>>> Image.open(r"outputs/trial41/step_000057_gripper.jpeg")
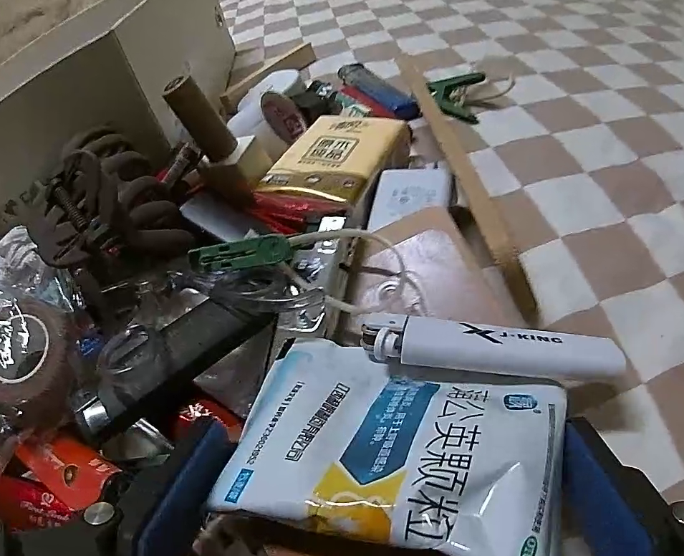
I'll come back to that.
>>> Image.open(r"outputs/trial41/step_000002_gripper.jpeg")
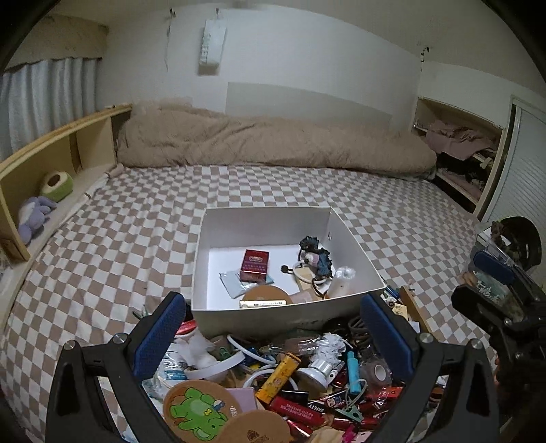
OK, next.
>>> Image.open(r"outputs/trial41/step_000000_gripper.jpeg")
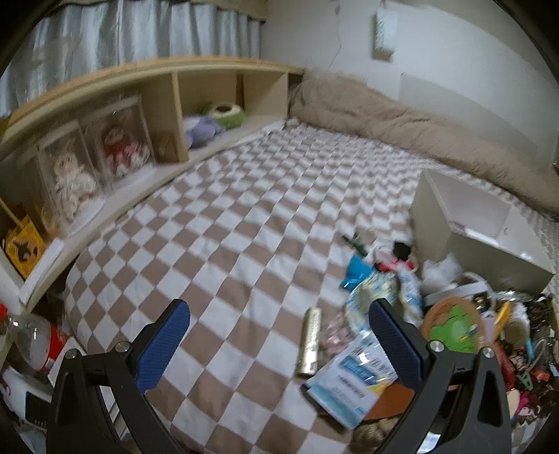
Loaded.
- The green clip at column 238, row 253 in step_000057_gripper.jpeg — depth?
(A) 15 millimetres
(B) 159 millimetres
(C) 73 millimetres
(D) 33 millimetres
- B
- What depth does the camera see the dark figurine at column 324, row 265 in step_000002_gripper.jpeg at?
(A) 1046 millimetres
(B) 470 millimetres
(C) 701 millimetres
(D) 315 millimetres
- B
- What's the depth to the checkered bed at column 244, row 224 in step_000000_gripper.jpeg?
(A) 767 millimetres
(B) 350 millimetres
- B
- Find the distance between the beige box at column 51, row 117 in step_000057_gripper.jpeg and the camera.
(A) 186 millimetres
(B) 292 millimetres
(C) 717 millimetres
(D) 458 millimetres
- A
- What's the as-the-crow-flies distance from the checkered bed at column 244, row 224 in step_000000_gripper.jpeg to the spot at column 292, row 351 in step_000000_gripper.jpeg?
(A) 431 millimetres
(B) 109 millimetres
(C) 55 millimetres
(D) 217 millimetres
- D
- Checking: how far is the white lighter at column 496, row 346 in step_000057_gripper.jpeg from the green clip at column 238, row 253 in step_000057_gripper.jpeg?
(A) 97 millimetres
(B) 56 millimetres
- A
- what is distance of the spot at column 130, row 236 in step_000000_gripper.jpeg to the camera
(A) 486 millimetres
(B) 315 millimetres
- B
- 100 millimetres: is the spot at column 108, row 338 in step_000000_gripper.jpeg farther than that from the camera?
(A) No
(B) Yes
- B
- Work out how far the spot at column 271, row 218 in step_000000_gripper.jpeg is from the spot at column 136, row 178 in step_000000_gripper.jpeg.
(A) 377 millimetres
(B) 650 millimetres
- A
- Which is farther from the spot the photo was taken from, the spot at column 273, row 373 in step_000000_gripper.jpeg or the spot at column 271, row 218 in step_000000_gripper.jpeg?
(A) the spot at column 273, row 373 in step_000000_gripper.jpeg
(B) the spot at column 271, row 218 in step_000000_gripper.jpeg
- B
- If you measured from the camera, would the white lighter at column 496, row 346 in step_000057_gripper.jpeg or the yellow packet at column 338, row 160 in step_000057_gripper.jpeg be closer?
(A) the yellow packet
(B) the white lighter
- B
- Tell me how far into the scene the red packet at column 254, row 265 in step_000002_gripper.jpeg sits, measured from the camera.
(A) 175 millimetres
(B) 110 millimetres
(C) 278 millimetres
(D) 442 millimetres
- D
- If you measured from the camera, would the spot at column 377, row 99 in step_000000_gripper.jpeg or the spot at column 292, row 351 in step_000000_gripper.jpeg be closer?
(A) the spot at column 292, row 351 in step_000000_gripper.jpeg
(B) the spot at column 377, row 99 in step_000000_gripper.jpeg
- A
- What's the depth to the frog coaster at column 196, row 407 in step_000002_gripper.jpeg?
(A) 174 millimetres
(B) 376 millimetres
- A
